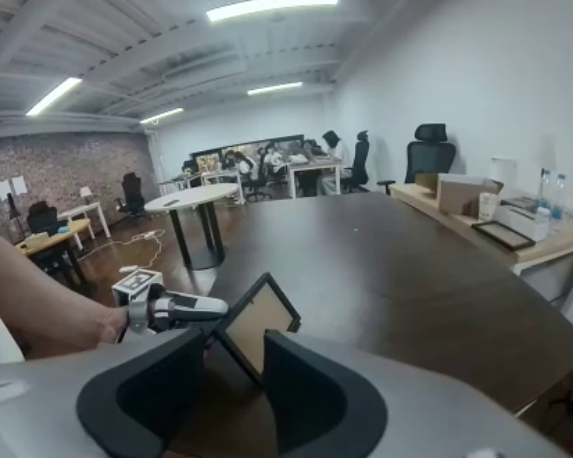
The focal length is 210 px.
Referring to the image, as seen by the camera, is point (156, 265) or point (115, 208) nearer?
point (156, 265)

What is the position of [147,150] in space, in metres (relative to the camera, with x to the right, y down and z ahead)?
(-3.845, -2.309, 4.921)

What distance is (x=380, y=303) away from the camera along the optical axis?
394mm

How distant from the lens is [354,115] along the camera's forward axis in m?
3.645

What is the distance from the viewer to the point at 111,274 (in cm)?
180.3

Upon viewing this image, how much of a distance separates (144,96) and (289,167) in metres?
3.197

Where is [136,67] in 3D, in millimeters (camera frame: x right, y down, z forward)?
(-1843, -2198, 1910)

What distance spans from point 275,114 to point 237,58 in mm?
1819

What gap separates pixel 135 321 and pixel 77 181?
176.71 inches

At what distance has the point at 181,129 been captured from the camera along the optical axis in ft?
14.200

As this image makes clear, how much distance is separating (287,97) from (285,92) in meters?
0.157

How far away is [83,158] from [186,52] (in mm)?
2838

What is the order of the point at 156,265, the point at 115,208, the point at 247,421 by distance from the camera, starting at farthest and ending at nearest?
1. the point at 115,208
2. the point at 156,265
3. the point at 247,421

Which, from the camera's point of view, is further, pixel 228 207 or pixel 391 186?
pixel 228 207

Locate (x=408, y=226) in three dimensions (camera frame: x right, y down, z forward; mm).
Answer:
(430, -9, 717)

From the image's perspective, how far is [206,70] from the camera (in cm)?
278.8

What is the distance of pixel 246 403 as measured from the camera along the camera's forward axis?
22.4 cm

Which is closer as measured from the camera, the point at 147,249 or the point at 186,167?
the point at 147,249

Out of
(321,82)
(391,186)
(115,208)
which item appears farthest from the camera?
(321,82)

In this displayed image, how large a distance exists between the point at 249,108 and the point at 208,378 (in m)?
5.178

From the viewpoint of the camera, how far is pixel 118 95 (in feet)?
8.220

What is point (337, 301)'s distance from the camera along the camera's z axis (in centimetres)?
40.8

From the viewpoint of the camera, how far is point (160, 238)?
272.4cm
